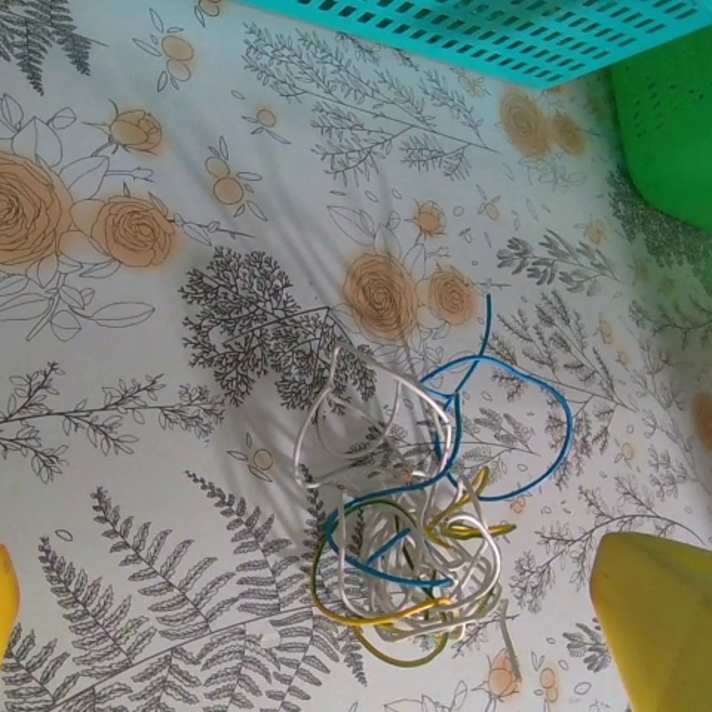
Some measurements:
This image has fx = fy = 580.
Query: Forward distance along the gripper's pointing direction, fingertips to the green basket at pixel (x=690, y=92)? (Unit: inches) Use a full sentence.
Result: In the gripper's forward direction, the gap from the tips to the green basket at pixel (x=690, y=92) measures 11.8 in.
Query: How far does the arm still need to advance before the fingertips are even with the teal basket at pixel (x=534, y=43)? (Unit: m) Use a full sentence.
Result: The teal basket at pixel (x=534, y=43) lies ahead of the gripper tips, along the gripper axis, by 0.259 m.
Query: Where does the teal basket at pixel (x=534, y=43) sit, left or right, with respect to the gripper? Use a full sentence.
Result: For alignment with the teal basket at pixel (x=534, y=43), the direction of travel is right.
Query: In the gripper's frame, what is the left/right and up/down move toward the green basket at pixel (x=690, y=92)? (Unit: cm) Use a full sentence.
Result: Aligning the claw with the green basket at pixel (x=690, y=92) in the gripper's frame takes 23.0 cm right and 6.5 cm up.
